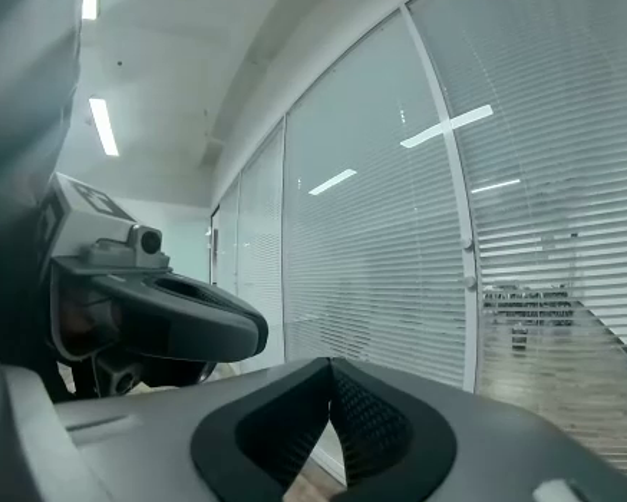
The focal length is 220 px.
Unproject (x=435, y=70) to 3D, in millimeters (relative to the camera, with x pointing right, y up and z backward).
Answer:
(359, 564, -496)

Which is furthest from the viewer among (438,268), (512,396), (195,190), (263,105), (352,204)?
(195,190)

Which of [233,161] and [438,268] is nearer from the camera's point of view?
[438,268]

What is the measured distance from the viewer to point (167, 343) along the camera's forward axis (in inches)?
3.37

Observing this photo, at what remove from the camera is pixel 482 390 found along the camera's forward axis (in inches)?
13.90

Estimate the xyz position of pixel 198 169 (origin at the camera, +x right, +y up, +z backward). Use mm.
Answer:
(-1906, 1337, -3309)

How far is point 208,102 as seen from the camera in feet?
7.14

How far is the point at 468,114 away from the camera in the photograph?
1.385ft

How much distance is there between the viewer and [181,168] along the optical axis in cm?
317.0

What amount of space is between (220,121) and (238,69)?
768mm

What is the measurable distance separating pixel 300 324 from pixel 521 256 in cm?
94.6

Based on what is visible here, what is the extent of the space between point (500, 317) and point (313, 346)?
785 millimetres

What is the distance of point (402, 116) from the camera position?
64.3cm

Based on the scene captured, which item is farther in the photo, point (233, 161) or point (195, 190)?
point (195, 190)

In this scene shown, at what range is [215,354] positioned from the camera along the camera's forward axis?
0.309 ft

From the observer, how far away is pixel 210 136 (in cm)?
269.8

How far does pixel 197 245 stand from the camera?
3.23m

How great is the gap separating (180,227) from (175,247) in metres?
0.32

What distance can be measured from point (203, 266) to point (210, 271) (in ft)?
0.65

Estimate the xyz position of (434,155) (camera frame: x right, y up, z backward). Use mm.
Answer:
(348, 285, -551)

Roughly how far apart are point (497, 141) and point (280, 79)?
1.83 m

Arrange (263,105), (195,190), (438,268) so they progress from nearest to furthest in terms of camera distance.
(438,268) → (263,105) → (195,190)
